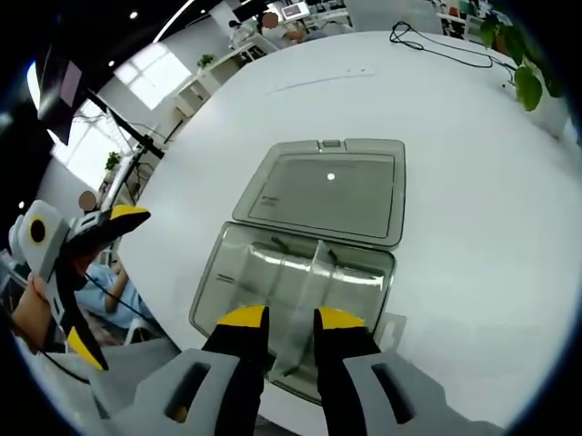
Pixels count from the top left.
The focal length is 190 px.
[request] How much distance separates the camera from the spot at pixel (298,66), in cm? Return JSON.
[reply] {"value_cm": 44.9}
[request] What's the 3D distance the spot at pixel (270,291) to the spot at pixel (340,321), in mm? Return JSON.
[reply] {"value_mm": 109}
